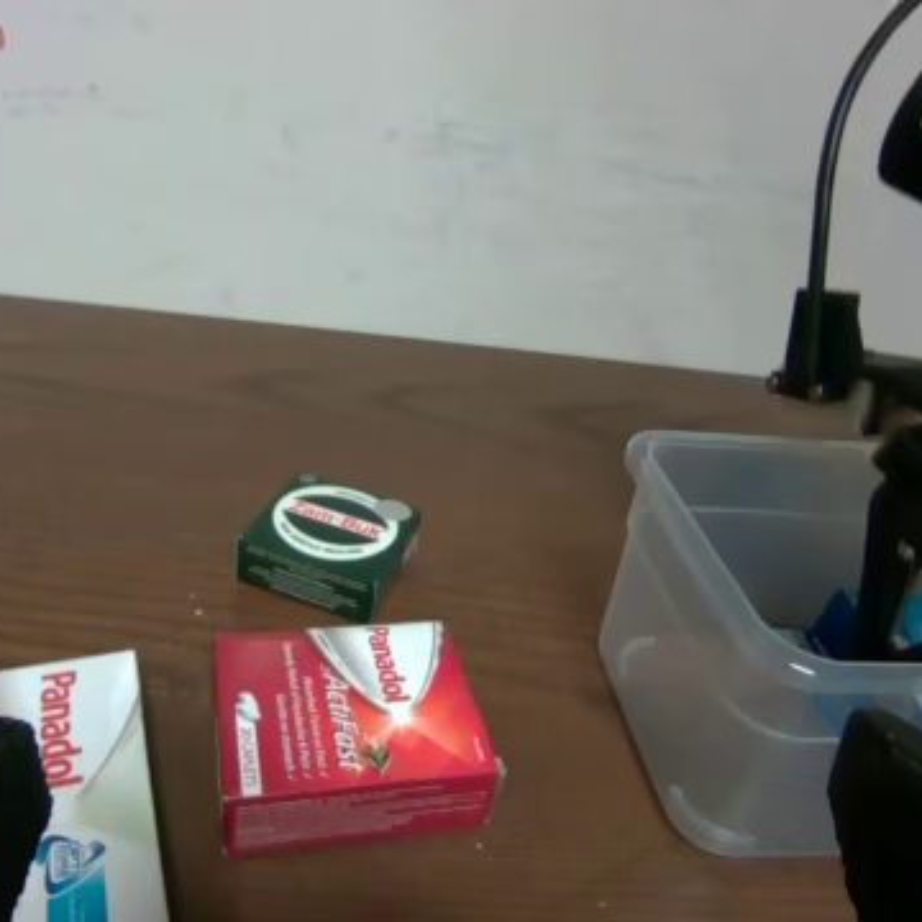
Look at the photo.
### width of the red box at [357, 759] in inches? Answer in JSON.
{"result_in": 3.4}

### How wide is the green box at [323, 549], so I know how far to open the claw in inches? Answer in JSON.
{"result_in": 2.7}

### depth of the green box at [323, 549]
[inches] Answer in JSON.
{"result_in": 14.0}

